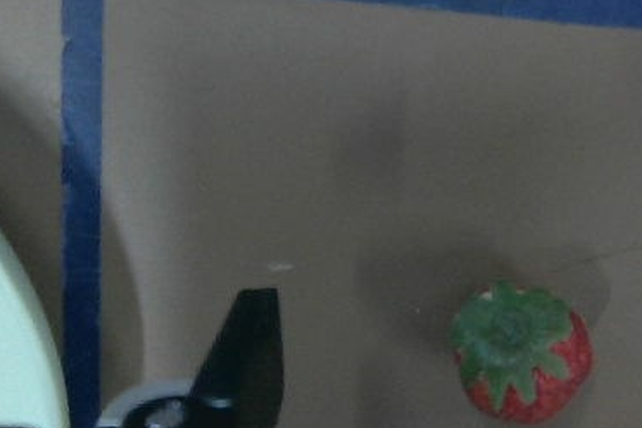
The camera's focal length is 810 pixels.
To spot the strawberry at 522,342 near the beginning of an edge-to-edge sweep of the photo, should the sweep begin at the left or right edge?
1) right 2) left
Answer:
1
To centre the strawberry at 522,342 in the frame, would a left or right pan of the camera help?
1) left 2) right
Answer:
2
